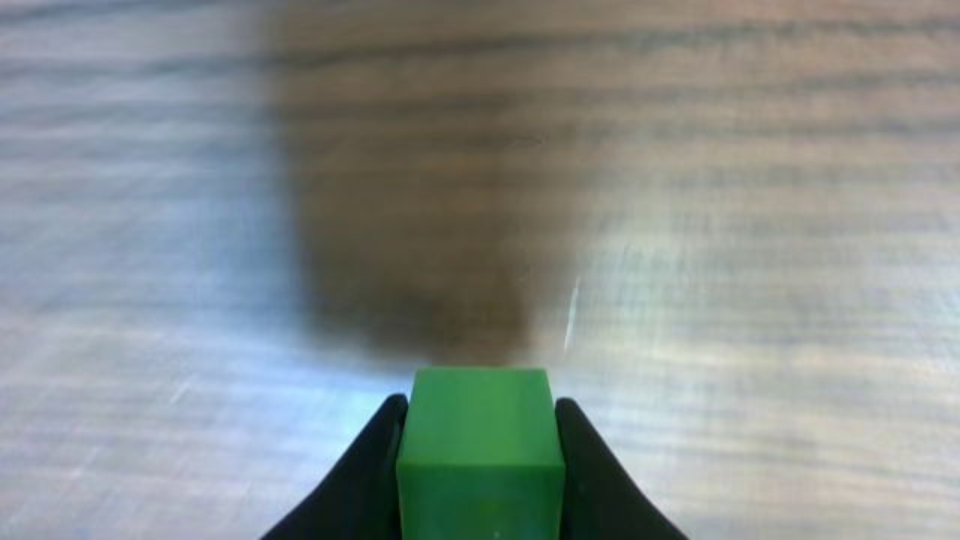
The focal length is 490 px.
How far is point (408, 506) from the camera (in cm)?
7.8
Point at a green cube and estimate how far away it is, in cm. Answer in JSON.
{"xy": [482, 465], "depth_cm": 7.7}
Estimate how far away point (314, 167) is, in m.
0.103
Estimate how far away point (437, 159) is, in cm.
10.2
